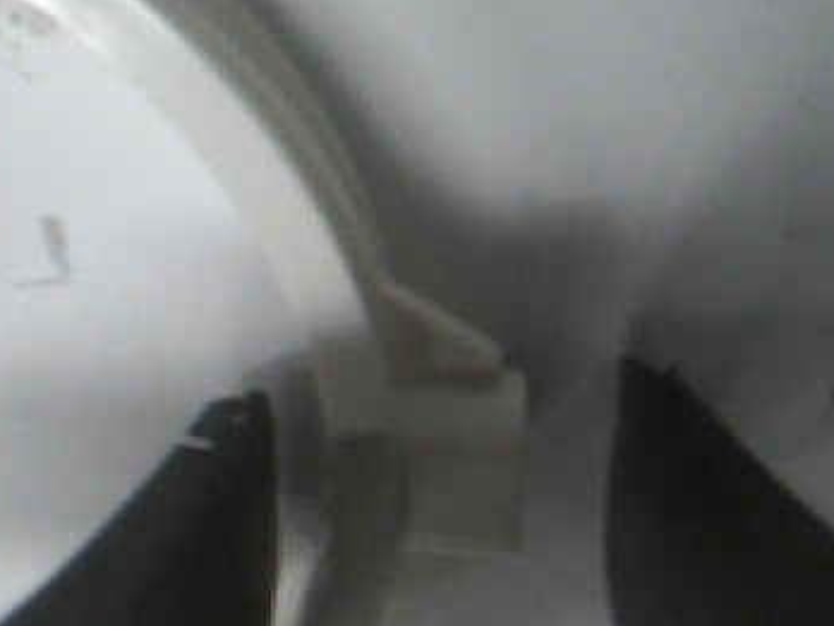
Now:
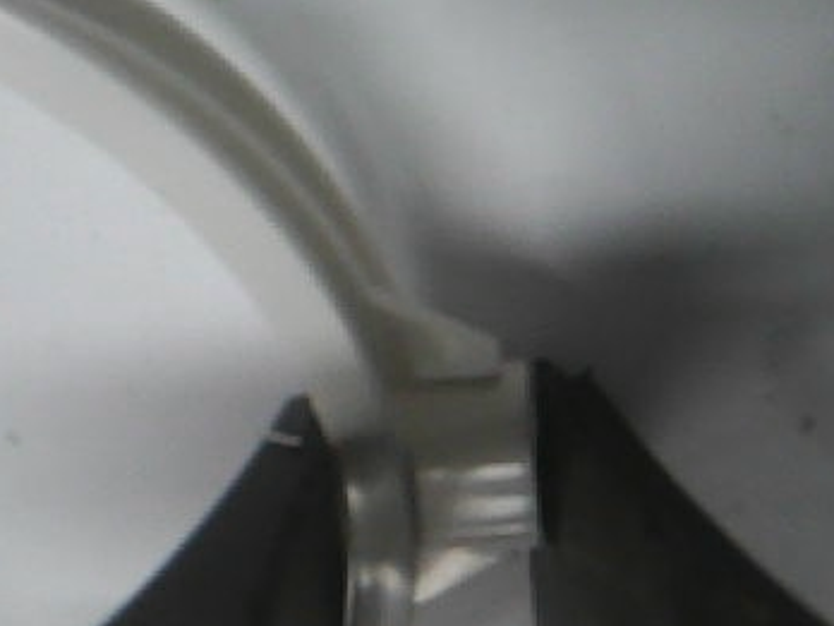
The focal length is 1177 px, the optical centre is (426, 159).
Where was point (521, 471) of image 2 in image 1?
moved
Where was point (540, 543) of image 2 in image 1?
on the gripper
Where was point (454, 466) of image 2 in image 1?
moved
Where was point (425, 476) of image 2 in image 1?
moved
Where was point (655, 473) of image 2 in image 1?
on the gripper
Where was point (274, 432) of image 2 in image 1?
on the gripper
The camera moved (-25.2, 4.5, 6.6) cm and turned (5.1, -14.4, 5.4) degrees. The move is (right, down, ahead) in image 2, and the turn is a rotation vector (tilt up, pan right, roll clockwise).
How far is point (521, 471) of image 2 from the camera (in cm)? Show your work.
Match in image 1: it moved, so can't triangulate
Depth by eye: about 10.7 cm
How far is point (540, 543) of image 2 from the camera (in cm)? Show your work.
Match in image 1: it moves with the camera, so can't triangulate
Depth by eye: about 10.8 cm
